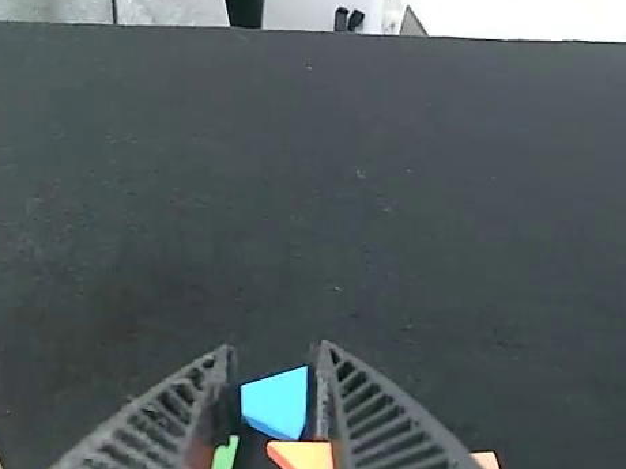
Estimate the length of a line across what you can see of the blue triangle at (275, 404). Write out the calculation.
Real size ≈ 2.2 cm
Edge pixels: (275, 374), (275, 438)
Size in pixels = 438 - 374 = 64 px
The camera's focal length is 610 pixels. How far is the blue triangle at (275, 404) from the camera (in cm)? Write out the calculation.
Distance = focal length * real size / size in pixels = 610 * 2.2 / 64 = 21.0 cm
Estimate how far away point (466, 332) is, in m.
0.25
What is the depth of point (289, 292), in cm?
26.2
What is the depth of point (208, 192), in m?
0.30
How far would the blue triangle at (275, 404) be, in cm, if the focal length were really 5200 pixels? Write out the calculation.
Distance = focal length * real size / size in pixels = 5200 * 2.2 / 64 = 178.8 cm
